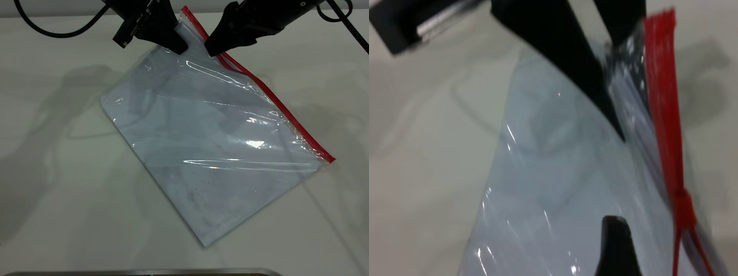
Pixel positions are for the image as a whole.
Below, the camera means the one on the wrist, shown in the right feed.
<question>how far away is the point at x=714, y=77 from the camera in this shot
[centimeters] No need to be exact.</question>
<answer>27</answer>
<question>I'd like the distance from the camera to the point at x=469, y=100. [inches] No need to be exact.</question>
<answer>13</answer>
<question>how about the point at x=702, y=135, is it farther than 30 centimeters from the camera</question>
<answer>No.</answer>
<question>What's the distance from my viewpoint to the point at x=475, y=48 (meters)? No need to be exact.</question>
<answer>0.35</answer>
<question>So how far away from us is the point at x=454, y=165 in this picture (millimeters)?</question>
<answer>317</answer>
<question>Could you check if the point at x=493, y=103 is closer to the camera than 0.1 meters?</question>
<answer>No.</answer>
